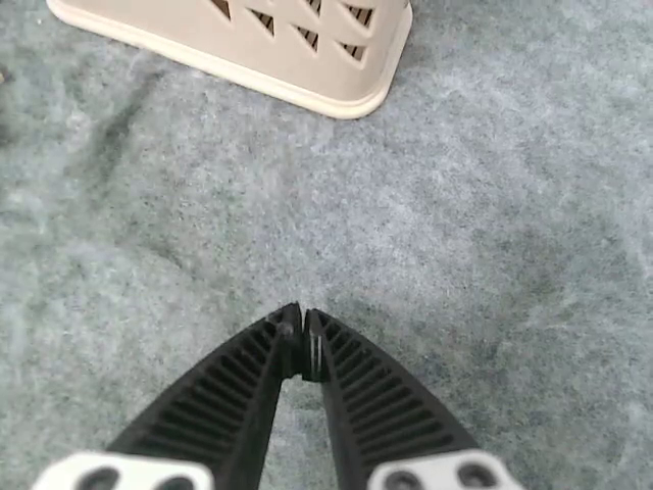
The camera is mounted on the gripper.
Estimate the distance from the camera to the spot at pixel (54, 376). (in millimeters) Reply in plain English. -> About 145 millimeters.
quick q: the spot at pixel (79, 28) under 390 millimeters from the cam? Write 1 for yes and 0 for no. -> 1
So how far away from us is the spot at pixel (459, 361) in this picture? (in millimeters) Reply in plain English. -> About 158 millimeters from the camera.
What's the depth to the spot at pixel (170, 202)? (in millimeters) Reply in plain English. -> I'd say 166 millimeters.
Let me check the distance from the spot at pixel (459, 361) to the spot at pixel (4, 119). (in millimeters) Reply in plain English. -> About 186 millimeters, straight-line.
